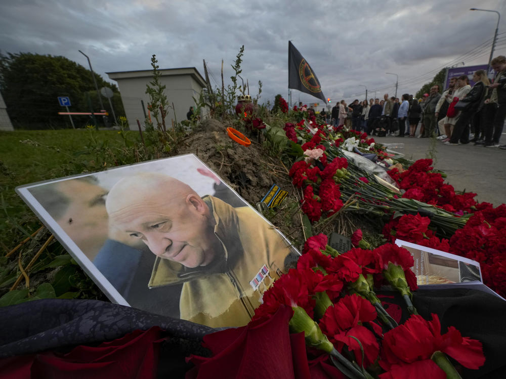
- Distance of the red carnation near 352,327 from the lens in cm?
- Approximately 20.9 centimetres.
- Which is nearest the camera out of pixel 345,310 and the framed portrait photo?
- The nearer one is pixel 345,310.
- Give the depth of pixel 503,287 relative to the camera. (in cm)
- Its depth is about 32.2 centimetres.
- What is the depth value of pixel 174,261 in cm?
- About 28.1 centimetres.
- Estimate how far from the lens pixel 164,274 is. (in cm)
- The depth is 26.9 centimetres.
